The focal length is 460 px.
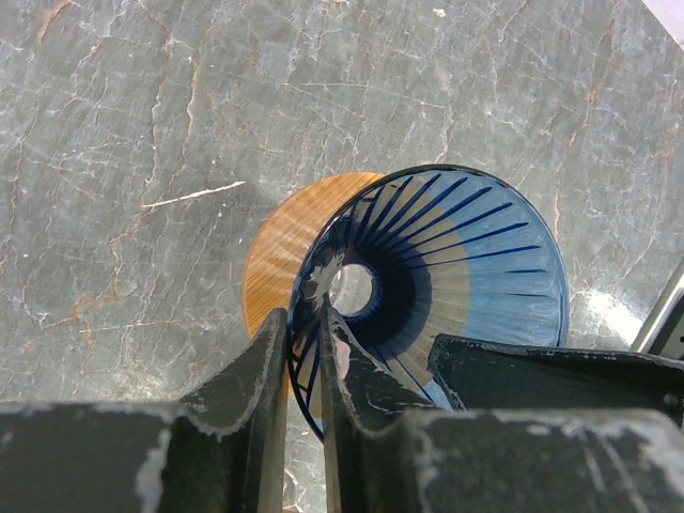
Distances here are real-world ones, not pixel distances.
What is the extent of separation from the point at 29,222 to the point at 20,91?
80mm

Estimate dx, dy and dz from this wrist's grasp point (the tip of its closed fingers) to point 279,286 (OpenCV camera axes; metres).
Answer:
(-0.012, -0.007, 0.031)

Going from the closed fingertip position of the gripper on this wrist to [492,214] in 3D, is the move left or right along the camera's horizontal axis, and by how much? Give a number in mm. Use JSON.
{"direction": "right", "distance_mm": 69}

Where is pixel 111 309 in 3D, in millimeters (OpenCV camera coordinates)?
(-150, 34, 290)

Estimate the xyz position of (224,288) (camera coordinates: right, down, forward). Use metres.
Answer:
(-0.081, 0.022, 0.314)

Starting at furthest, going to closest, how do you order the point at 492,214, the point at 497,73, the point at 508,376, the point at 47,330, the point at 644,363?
1. the point at 497,73
2. the point at 47,330
3. the point at 492,214
4. the point at 508,376
5. the point at 644,363

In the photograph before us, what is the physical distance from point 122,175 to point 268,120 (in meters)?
0.10

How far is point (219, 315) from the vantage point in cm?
31.3

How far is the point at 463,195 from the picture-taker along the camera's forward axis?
0.18 meters

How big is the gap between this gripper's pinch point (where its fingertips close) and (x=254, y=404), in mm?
77

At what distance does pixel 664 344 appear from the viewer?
1.457 ft

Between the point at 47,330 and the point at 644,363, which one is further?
the point at 47,330

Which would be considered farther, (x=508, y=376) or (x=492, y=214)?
(x=492, y=214)

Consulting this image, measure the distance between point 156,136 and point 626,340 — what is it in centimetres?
43.7

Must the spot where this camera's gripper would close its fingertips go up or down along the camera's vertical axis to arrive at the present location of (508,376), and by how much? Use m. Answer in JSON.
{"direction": "down", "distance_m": 0.021}

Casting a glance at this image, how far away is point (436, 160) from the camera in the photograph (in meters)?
0.36

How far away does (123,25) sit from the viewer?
0.927 ft

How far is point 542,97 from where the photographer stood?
0.40 metres

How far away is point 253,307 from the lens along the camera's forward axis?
17.9cm

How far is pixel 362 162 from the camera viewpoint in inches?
13.50

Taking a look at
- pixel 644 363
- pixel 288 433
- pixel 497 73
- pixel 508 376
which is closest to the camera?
pixel 288 433

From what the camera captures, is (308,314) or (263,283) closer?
(308,314)

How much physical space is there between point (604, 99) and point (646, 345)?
228mm

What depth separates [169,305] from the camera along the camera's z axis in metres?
0.30

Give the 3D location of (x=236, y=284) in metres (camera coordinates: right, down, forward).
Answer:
(-0.073, 0.020, 0.317)

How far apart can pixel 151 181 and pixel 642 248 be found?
0.43 meters

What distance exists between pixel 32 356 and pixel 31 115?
0.15 metres
